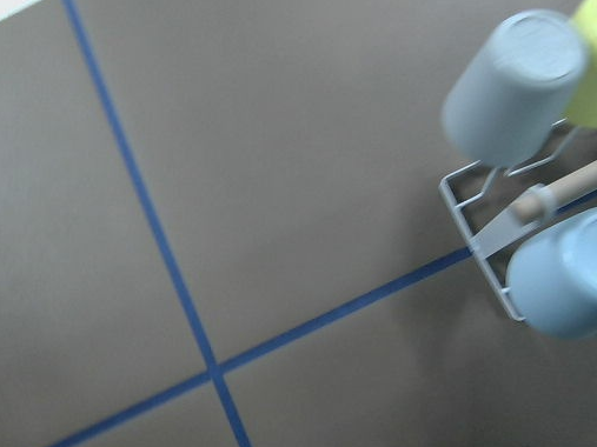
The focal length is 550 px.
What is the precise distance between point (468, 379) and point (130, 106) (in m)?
0.387

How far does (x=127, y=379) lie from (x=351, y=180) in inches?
10.20

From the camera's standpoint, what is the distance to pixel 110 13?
54.1 centimetres

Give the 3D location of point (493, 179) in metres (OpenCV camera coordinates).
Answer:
(0.167, -0.038, 0.463)

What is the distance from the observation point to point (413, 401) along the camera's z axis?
44.0 cm

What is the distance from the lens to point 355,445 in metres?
0.440

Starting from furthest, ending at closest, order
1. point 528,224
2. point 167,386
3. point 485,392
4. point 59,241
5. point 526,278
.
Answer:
point 59,241
point 167,386
point 485,392
point 526,278
point 528,224

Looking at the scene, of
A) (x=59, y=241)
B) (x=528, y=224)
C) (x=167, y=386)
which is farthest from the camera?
(x=59, y=241)

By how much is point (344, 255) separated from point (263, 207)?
0.275 ft

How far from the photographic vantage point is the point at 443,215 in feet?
1.526

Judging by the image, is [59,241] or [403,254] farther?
[59,241]

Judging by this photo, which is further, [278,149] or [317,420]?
[278,149]

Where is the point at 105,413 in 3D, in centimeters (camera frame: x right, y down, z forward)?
(-16.5, 16.3, 47.0)

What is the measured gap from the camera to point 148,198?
0.501 meters

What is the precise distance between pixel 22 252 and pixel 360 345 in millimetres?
317

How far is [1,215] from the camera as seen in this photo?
0.516 metres

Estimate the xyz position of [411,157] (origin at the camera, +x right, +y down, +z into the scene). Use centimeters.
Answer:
(9.9, -5.8, 47.8)

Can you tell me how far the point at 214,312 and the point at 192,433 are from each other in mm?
102

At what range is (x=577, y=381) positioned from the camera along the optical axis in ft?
1.401

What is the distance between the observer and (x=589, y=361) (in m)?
0.429

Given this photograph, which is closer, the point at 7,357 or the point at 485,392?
the point at 485,392

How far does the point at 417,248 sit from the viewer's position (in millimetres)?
463

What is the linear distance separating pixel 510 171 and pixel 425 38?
5.65 inches
